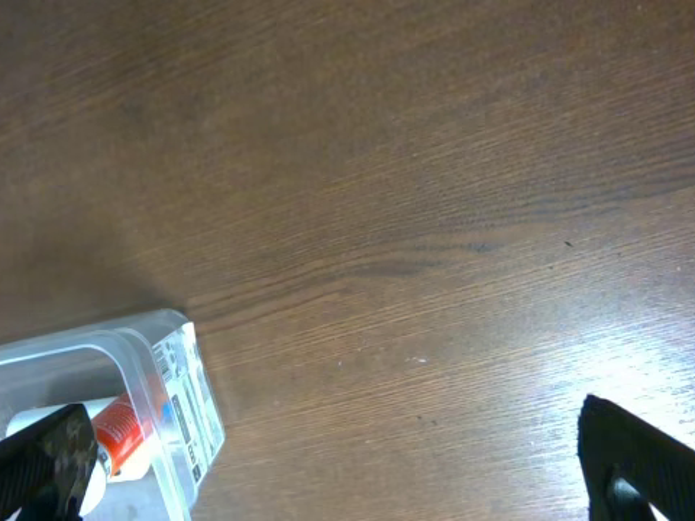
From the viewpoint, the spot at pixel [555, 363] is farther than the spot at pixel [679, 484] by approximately 9.7 inches.
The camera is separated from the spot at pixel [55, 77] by 12.3 inches.
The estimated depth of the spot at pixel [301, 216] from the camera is 12.3 inches.
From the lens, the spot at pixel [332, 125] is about 11.9 inches away.
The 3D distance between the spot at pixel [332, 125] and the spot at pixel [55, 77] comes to 7.8 inches.
